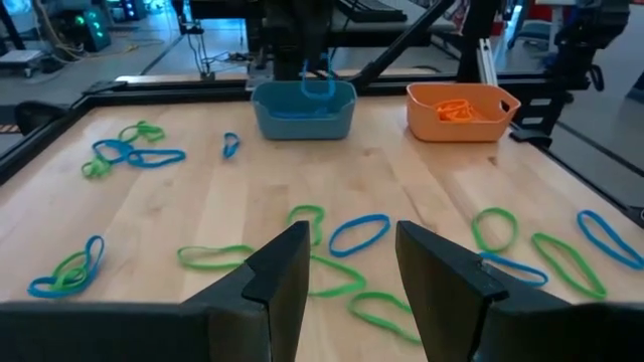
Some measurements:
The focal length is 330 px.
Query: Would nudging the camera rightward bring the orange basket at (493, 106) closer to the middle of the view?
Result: Yes
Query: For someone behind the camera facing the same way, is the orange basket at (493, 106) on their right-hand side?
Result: Yes
